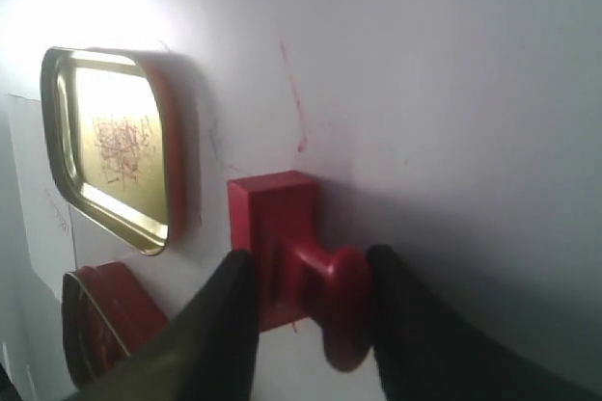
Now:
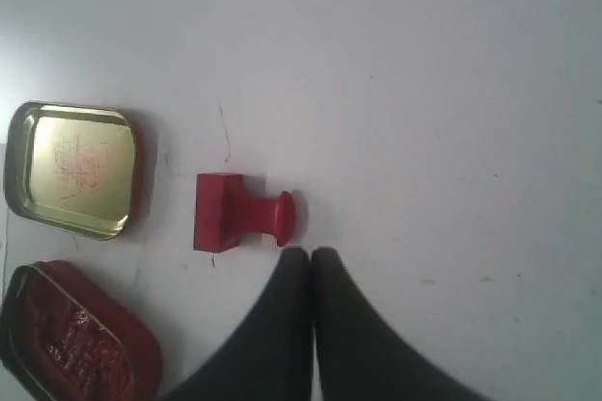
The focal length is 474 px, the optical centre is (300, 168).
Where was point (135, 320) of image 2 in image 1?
hidden
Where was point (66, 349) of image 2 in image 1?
hidden
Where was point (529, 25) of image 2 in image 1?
out of view
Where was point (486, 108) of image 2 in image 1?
out of view
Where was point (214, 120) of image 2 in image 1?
[276, 71]
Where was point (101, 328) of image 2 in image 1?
hidden
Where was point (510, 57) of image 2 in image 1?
out of view
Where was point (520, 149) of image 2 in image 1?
out of view
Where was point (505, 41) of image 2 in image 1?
out of view
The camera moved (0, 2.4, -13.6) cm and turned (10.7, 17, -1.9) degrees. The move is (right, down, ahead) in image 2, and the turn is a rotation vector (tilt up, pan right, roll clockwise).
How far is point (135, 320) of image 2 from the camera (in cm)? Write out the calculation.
Match in image 1: hidden, so can't triangulate
Estimated depth ≈ 30.0 cm
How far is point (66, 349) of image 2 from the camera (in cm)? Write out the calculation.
Match in image 1: hidden, so can't triangulate
Estimated depth ≈ 32.6 cm
